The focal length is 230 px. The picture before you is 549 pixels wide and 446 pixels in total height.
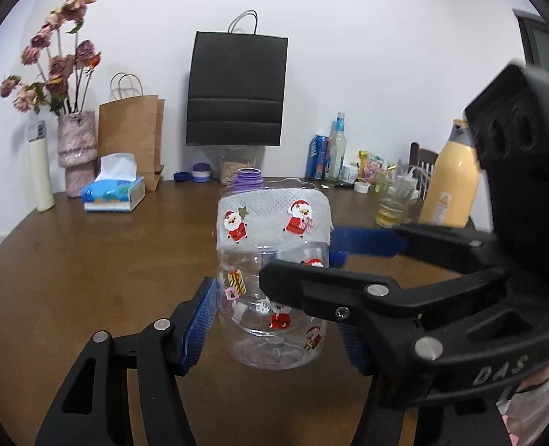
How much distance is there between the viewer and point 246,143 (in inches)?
22.16

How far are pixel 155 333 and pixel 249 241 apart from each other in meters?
0.060

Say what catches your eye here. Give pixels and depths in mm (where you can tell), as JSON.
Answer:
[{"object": "brown table", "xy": [74, 282]}, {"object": "yellow flask", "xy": [451, 180], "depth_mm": 408}, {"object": "tissue box", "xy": [114, 193], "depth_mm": 381}, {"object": "cup", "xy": [250, 340], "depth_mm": 109}]

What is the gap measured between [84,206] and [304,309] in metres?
0.579

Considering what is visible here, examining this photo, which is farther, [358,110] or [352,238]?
[358,110]

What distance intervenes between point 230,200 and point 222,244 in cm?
2.3

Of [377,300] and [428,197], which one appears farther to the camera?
[428,197]

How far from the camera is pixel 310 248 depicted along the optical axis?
0.105m

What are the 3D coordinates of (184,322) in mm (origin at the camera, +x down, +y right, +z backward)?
(40, -36, -79)

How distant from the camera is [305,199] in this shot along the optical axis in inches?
4.30

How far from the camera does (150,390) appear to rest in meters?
0.044

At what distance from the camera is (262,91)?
20.19 inches

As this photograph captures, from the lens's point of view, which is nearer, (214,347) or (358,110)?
(214,347)

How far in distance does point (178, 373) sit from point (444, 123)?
159.5 centimetres

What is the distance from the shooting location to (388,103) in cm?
80.6

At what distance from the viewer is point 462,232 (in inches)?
4.23

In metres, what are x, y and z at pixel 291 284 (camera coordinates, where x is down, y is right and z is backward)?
(0.025, 0.007, -0.089)

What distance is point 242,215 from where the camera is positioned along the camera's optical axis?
0.111 meters
